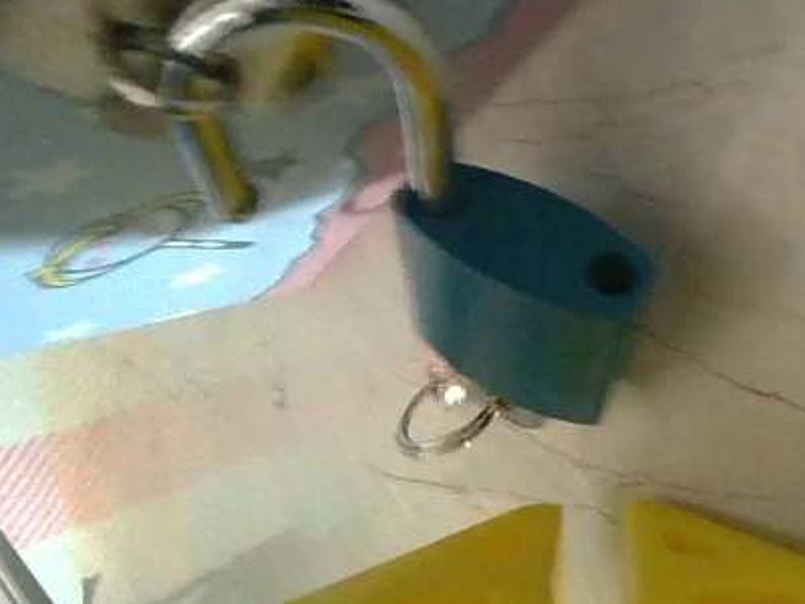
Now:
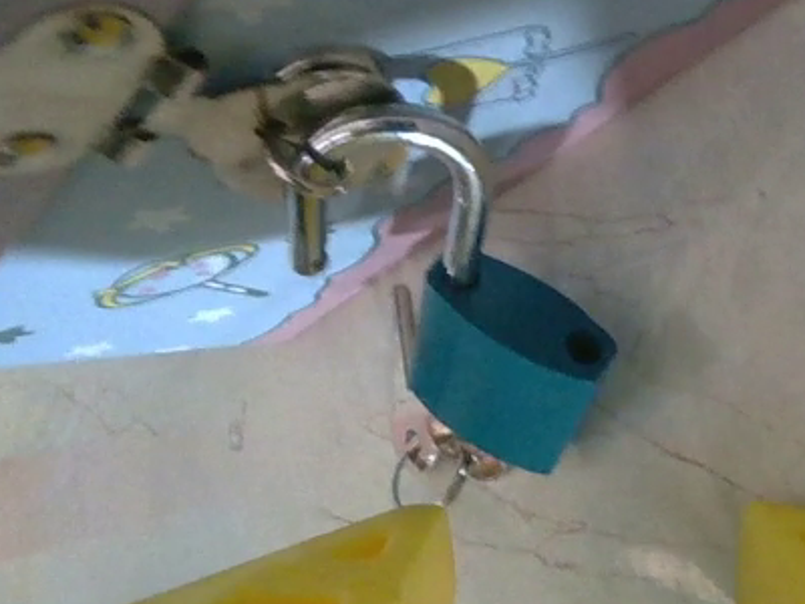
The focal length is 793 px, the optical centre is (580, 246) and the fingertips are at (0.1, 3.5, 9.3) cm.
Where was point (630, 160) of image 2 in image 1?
[646, 12]
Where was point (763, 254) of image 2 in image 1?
out of view
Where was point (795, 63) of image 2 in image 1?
out of view
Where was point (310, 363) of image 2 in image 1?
[332, 310]
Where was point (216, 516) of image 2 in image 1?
[279, 473]
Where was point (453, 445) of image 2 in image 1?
[487, 395]
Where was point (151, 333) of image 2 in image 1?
[135, 305]
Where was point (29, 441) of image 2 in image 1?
[110, 406]
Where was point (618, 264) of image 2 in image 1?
[650, 155]
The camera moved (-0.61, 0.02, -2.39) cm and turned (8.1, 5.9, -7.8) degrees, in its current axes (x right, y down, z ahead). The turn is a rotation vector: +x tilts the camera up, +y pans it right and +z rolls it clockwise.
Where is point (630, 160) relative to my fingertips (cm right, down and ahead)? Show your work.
In image 1: (646, 12)
Lens distortion: small
With the camera's turn undone = (646, 12) rotated by (-8.1, -5.9, 7.8) degrees = (586, 136)
Disparity in x = 586 - 630 = -44 px
Pixels from centre = 586 - 580 = 6 px
Depth = (focal length * move right - pixels from centre * move ahead) / disparity = (793 * (-0.61) - 6 * (-2.39)) / (-44) = (-483.73 - (-14.34)) / (-44) = -469.39 / (-44) = 10.7 cm
Right of the camera = (x - centre x) * depth / focal length = (630 - 580) * 10.7 / 793 = 0.7 cm
Down from the camera = (y - centre y) * depth / focal length = (160 - 246) * 10.7 / 793 = -1.2 cm
From the fingertips = (right, down, depth) - fingertips = (0.7, -1.2, 10.7) - (0.1, 3.5, 9.3) = (0.6, -4.7, 1.4) cm
Between the fingers? no
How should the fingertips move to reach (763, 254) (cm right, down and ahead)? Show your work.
In image 1: out of view, so can't triangulate
Depth by eye: about 9.4 cm
Right of the camera = (x - centre x) * depth / focal length = (763 - 580) * 9.4 / 793 = 2.2 cm
Down from the camera = (y - centre y) * depth / focal length = (254 - 246) * 9.4 / 793 = 0.1 cm
From the fingertips = (right, down, depth) - fingertips = (2.2, 0.1, 9.4) - (0.1, 3.5, 9.3) = (2.1, -3.4, 0.1) cm
Between the fingers? no
